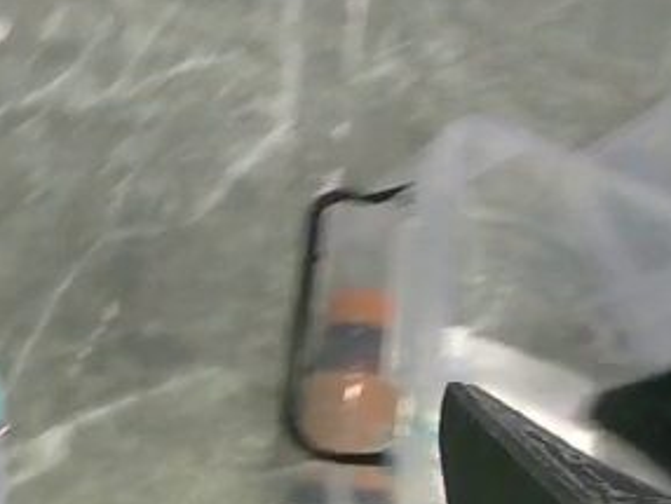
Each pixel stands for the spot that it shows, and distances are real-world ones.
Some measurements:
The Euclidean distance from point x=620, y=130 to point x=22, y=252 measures 39.6 cm.
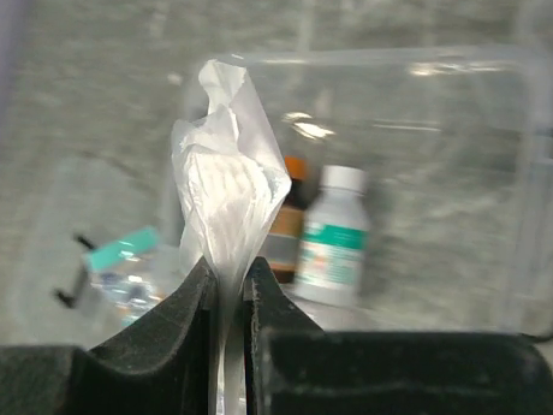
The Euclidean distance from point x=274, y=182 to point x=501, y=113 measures 24.6 cm.
